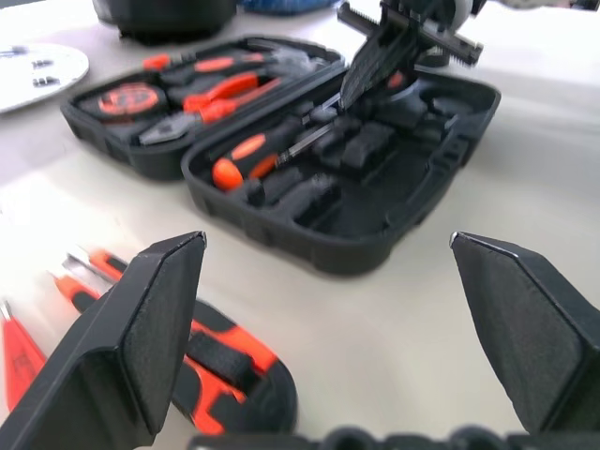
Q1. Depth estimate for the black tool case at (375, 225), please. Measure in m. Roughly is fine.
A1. around 0.20 metres

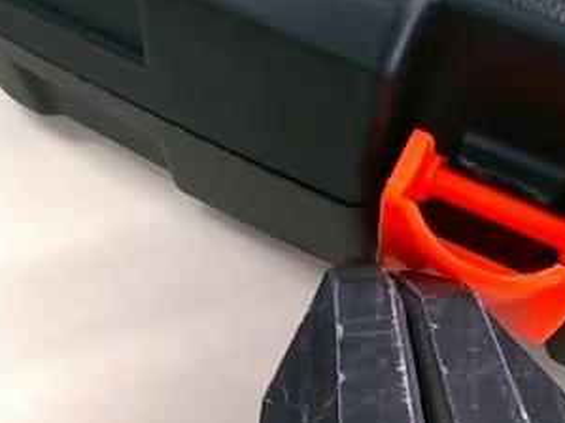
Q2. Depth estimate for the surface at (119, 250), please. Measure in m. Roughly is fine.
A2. around 0.14 metres

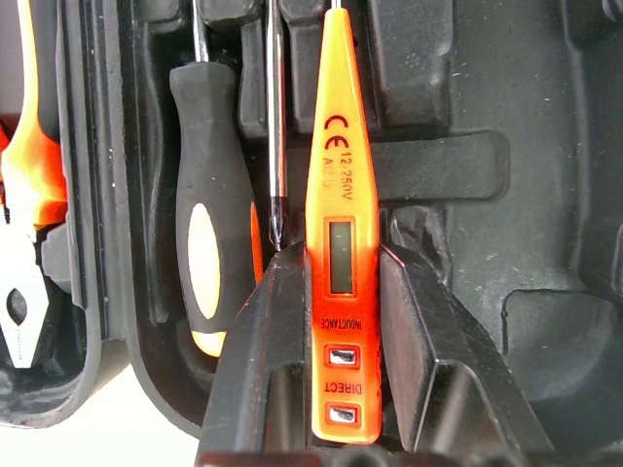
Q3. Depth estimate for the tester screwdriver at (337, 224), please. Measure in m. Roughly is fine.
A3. around 0.09 metres

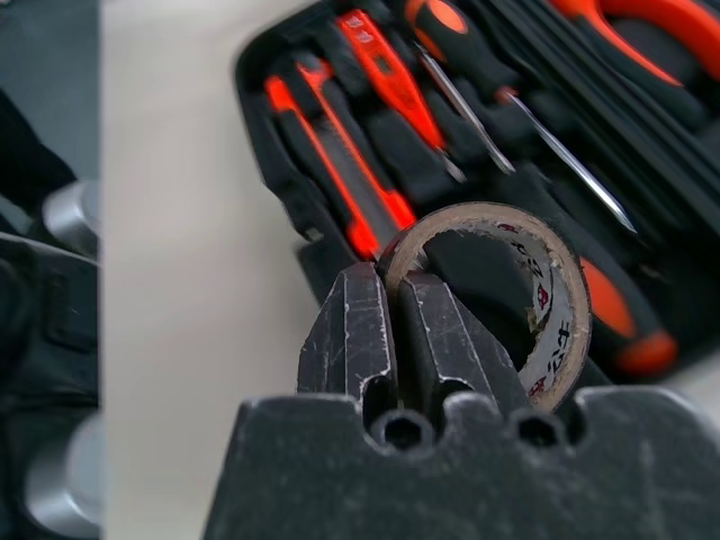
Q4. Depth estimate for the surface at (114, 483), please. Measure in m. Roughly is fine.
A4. around 0.19 metres

